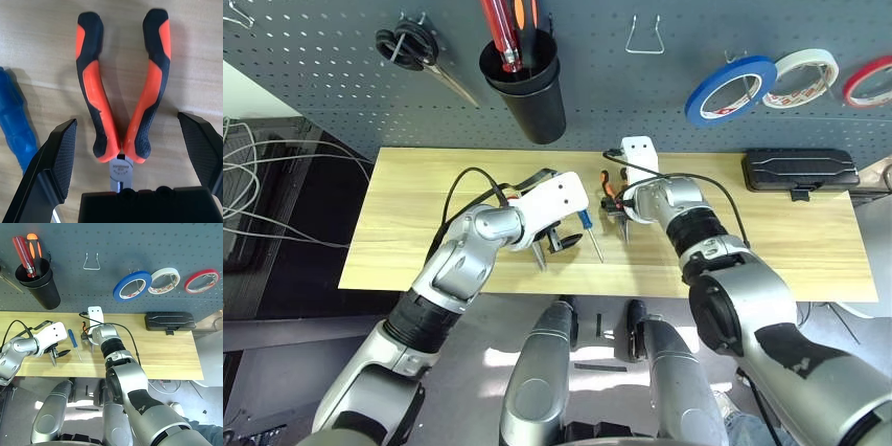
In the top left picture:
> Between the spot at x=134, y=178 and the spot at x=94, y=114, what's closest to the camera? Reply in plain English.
The nearer one is the spot at x=94, y=114.
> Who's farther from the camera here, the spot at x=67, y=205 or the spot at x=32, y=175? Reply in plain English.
the spot at x=67, y=205
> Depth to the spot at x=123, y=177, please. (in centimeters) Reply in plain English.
It's about 12.8 centimeters away.
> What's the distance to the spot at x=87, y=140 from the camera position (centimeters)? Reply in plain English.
Roughly 13.5 centimeters.
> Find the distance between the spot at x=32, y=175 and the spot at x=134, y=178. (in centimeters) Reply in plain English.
Estimated: 8.2 centimeters.
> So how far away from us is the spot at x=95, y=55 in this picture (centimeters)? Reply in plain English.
That's 10.8 centimeters.
